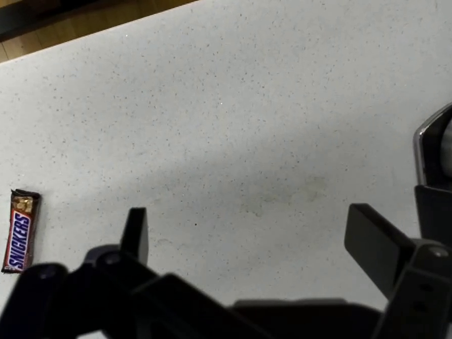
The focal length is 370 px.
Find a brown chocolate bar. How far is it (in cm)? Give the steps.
Location: (22, 233)
Opposite edges: (16, 272), (26, 191)
Span in pixels = √((26 - 16)² + (272 - 191)²) = 82 px
True span ≈ 11.0 cm
Distance from the camera = focal length · true span / span in pixels = 370 · 11.0 / 82 = 49.6 cm
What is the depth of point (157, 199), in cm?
51.7
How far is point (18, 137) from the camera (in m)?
0.466
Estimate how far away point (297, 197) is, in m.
0.555
